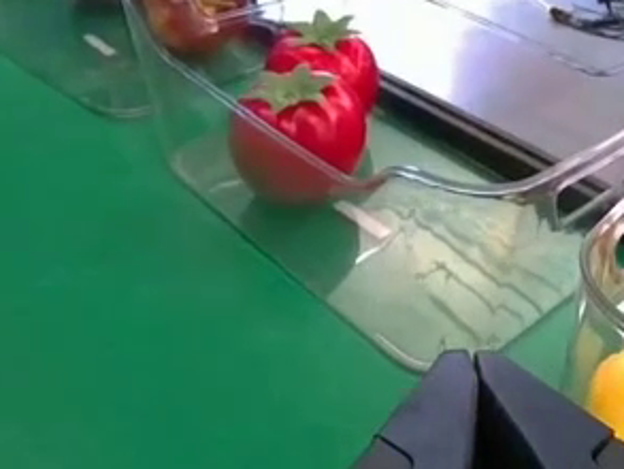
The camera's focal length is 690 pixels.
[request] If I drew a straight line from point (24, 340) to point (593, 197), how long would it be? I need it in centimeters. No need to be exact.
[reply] 29 cm
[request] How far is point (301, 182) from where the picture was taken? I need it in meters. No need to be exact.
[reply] 0.35 m
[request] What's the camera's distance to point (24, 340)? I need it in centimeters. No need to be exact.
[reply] 31 cm
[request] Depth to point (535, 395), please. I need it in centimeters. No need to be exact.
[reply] 8 cm
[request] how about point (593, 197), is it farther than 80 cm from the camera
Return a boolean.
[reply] false
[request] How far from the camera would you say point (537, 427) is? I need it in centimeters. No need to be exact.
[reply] 7 cm
